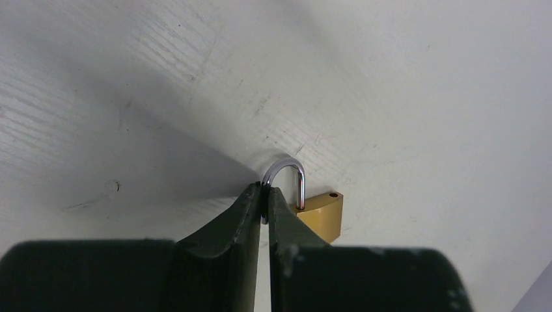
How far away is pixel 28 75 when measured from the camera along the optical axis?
0.300 feet

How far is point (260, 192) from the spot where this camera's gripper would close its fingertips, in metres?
0.012

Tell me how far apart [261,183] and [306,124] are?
40 millimetres

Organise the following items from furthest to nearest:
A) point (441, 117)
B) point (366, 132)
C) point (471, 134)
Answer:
point (471, 134) → point (441, 117) → point (366, 132)

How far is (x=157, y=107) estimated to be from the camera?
0.114 meters

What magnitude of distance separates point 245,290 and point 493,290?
612 millimetres

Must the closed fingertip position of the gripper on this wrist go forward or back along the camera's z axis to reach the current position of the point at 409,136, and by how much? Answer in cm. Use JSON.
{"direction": "forward", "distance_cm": 5.4}

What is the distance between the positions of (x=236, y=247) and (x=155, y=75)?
77mm

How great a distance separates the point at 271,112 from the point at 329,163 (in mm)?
55

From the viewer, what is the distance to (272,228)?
8.9 cm

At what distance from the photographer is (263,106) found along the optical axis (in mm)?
137

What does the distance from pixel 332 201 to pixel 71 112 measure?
5.51 inches

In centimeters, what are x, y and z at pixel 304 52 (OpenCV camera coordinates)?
(1.5, -5.2, 13.6)

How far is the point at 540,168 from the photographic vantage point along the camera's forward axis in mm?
369

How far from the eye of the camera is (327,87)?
0.151 m

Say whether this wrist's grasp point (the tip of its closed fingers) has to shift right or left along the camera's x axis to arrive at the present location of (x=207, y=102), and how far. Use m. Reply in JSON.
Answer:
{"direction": "left", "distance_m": 0.024}

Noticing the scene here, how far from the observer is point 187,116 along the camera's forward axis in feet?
0.398

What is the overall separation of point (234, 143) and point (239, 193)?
0.029 metres

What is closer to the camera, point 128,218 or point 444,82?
point 128,218

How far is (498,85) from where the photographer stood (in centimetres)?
23.6

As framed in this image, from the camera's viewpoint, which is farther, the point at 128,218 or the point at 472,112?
the point at 472,112

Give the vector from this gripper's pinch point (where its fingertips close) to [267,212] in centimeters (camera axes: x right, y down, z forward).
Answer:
(0.1, 1.1, -0.2)

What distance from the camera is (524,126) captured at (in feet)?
0.963

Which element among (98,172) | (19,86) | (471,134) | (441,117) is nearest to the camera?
(19,86)

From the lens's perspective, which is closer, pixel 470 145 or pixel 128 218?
pixel 128 218

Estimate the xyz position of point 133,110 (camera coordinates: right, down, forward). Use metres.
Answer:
(-0.056, -0.019, 0.110)

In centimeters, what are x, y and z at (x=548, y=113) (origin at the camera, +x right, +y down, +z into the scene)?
(30.6, -5.1, 31.1)
